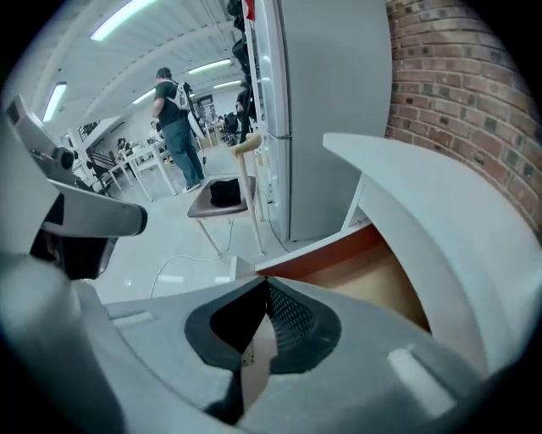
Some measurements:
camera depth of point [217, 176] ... 78.8 inches
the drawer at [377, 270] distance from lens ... 8.0 inches
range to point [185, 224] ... 45.5 inches
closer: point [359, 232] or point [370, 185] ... Point [370, 185]
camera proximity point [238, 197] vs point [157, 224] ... Point [238, 197]
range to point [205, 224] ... 43.7 inches
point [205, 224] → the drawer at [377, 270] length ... 47.8 inches
